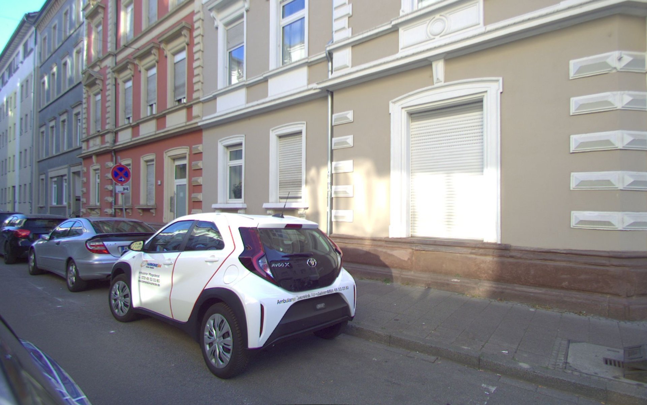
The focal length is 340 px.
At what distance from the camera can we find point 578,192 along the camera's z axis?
15.9 feet

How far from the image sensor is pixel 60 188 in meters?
21.5

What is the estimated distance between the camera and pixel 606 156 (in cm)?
465

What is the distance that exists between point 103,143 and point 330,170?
13974mm

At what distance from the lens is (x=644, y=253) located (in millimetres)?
4480

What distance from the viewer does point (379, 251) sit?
6.70 meters

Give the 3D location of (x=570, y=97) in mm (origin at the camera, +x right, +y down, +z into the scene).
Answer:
(3712, -1491, 4949)

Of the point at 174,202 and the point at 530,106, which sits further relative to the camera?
the point at 174,202

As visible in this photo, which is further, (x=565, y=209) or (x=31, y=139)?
(x=31, y=139)

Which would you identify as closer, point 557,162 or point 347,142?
point 557,162

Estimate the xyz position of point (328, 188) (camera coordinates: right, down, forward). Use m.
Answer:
(0.22, -0.31, 7.97)

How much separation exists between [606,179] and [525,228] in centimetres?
119

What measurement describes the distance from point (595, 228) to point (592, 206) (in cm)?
31

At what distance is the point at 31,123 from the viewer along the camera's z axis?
26.1 m

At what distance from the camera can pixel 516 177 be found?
5323 mm

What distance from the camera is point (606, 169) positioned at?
183 inches

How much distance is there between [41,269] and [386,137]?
26.9 feet

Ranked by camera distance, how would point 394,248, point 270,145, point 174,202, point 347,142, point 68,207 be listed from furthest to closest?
point 68,207, point 174,202, point 270,145, point 347,142, point 394,248

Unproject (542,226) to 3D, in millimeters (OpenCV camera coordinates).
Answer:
(3400, 374, 5103)

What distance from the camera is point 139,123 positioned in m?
14.2

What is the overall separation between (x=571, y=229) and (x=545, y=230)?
316mm

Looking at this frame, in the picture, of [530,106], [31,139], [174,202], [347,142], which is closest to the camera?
[530,106]

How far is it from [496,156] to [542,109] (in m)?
0.90
